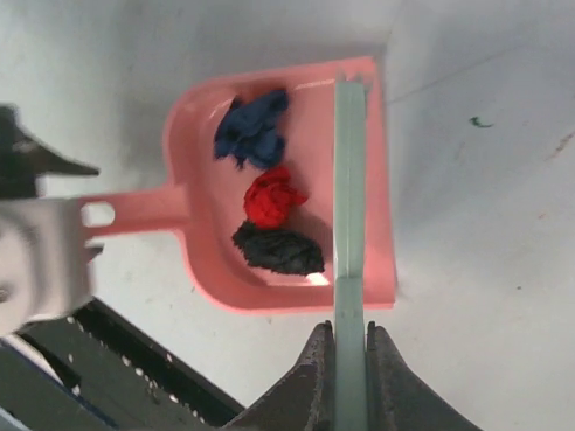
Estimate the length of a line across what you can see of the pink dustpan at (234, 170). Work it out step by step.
Real span ≈ 14.2 cm
Opposite edges: (228, 76), (244, 311)
Apparent span = √((244 - 228)² + (311 - 76)²) = 236 px
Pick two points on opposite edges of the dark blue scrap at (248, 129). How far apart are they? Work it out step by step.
Real span ≈ 3.3 cm
Opposite edges: (217, 129), (276, 129)
Apparent span = 276 - 217 = 59 px
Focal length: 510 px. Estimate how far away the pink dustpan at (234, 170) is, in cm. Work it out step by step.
Depth = focal length · real span / apparent span = 510 · 14.2 / 236 = 30.7 cm
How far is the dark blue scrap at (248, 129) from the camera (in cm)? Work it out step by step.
Depth = focal length · real span / apparent span = 510 · 3.3 / 59 = 28.5 cm
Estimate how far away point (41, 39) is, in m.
0.324
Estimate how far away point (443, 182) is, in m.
0.292
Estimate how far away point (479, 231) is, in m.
0.295
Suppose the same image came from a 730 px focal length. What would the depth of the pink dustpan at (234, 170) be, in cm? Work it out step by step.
Depth = focal length · real span / apparent span = 730 · 14.2 / 236 = 43.9 cm
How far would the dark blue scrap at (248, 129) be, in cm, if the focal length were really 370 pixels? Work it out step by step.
Depth = focal length · real span / apparent span = 370 · 3.3 / 59 = 20.7 cm
